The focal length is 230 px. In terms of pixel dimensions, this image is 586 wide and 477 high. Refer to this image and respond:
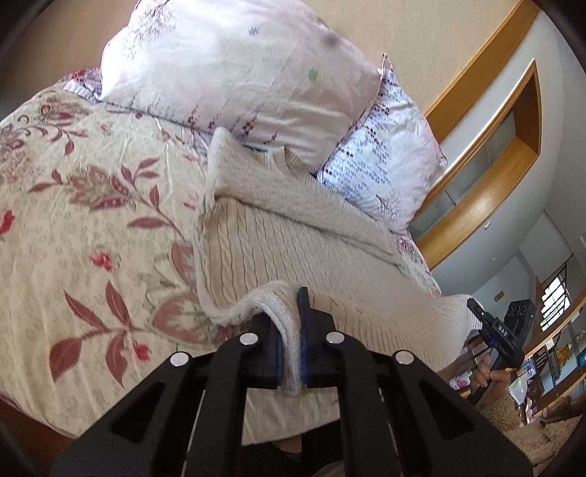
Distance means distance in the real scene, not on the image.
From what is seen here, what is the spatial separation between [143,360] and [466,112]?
106.4 cm

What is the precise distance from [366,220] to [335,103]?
0.282 meters

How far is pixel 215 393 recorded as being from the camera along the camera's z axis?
5.1 cm

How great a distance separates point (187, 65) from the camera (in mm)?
237

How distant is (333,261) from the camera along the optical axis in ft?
1.041

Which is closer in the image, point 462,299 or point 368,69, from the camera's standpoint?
point 462,299

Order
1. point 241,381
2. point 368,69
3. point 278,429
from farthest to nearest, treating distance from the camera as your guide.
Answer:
1. point 368,69
2. point 278,429
3. point 241,381

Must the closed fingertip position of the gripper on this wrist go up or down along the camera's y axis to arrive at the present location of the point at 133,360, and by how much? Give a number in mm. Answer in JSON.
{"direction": "down", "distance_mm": 42}

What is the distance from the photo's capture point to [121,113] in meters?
0.242

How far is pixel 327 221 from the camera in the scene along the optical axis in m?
0.374

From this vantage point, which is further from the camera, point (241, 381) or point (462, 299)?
point (462, 299)

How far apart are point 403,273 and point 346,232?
0.199 metres

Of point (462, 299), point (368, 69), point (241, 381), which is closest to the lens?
point (241, 381)

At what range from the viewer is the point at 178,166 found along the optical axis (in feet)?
0.827

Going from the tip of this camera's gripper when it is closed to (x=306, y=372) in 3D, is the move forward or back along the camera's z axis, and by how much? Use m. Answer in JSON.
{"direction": "back", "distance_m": 0.062}

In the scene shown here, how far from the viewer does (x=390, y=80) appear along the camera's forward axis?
0.450 m

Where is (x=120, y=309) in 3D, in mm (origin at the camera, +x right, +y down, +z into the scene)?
(-119, 48, 117)

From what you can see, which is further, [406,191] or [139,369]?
[406,191]

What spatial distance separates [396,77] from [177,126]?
0.585 metres

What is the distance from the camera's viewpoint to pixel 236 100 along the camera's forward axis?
12.05 inches

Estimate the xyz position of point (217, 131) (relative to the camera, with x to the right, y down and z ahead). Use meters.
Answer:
(-0.119, -0.173, 0.318)

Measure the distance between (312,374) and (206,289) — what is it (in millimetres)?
126

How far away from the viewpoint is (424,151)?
0.565 metres

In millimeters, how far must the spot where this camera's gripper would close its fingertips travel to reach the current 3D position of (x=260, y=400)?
85

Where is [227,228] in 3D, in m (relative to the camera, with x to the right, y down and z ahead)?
(-0.067, -0.013, 0.231)

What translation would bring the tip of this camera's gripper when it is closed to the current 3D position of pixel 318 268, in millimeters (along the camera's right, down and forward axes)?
(33, 1, 152)

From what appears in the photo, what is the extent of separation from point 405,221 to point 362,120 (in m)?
0.339
